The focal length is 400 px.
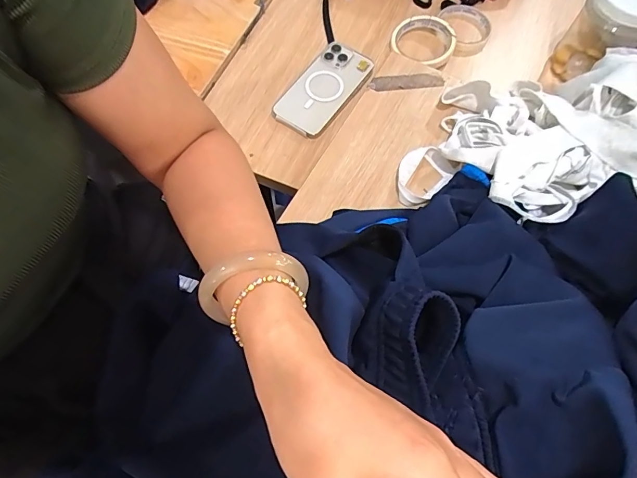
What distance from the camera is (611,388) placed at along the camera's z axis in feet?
0.758

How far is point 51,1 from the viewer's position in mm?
205

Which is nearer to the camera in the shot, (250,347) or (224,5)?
(250,347)

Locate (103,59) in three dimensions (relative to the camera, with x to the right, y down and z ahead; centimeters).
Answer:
(-12.7, -10.6, 23.9)

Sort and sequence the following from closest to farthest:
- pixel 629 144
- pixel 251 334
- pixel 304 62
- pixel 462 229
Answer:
pixel 251 334 → pixel 462 229 → pixel 629 144 → pixel 304 62

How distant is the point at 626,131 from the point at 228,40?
52.5cm

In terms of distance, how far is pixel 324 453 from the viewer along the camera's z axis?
174 mm

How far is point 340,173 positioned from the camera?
488mm

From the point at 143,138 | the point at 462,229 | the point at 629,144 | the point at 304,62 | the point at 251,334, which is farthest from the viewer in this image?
the point at 304,62

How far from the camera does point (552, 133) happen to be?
0.458 meters

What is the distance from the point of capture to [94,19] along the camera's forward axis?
0.226m

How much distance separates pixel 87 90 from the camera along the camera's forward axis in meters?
0.253

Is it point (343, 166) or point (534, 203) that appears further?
point (343, 166)

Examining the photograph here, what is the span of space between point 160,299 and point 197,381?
0.297 ft

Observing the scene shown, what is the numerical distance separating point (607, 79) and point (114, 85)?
50.3 centimetres

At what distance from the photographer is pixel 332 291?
310 mm

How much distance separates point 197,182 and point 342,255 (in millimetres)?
142

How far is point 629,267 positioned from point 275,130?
431 mm

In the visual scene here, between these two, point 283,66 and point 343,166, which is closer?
point 343,166

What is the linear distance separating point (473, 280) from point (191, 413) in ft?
0.851

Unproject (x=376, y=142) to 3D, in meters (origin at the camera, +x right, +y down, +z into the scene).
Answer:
(0.073, -0.120, 0.506)

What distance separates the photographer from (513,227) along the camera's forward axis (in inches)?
14.85

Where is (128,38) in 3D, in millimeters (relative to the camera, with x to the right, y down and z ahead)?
(-118, -124, 251)
